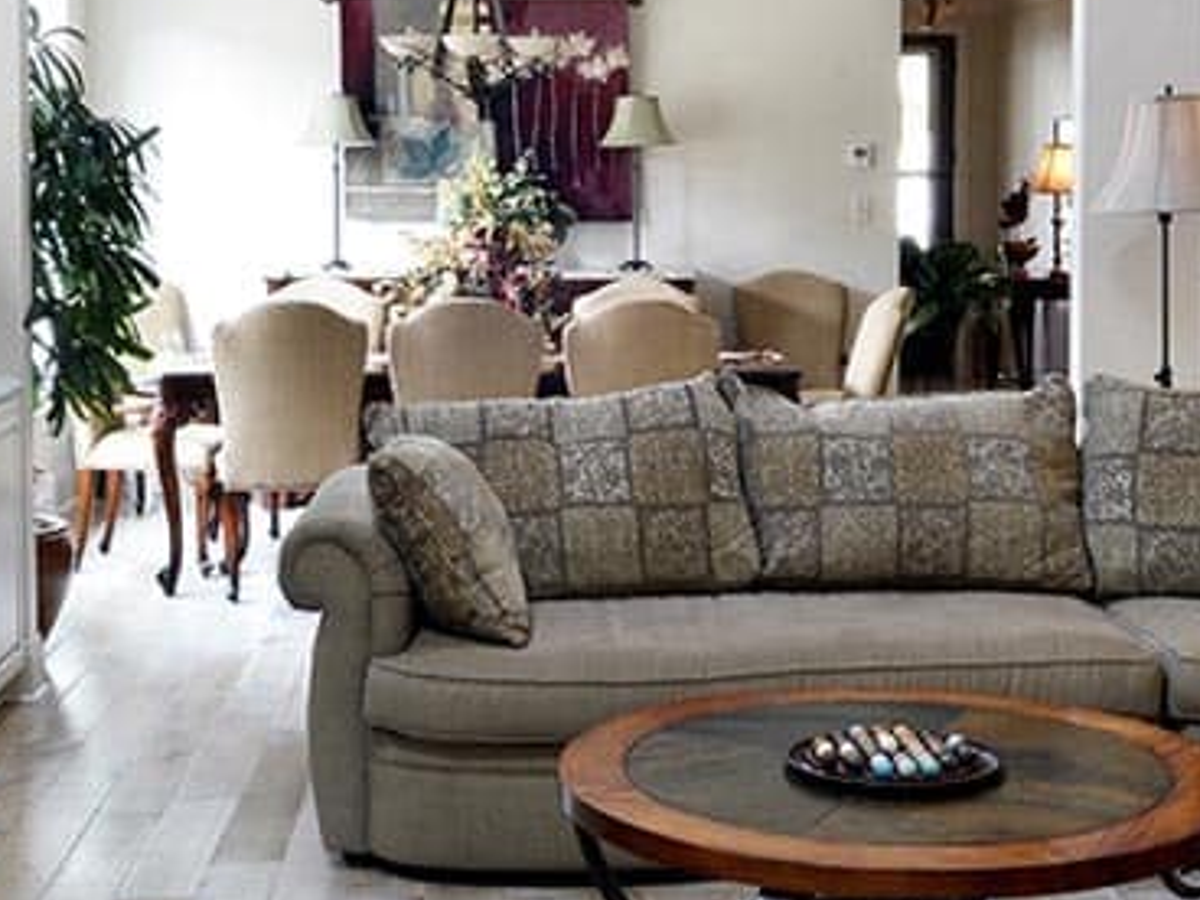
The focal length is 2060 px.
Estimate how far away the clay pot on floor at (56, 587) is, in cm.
538.7
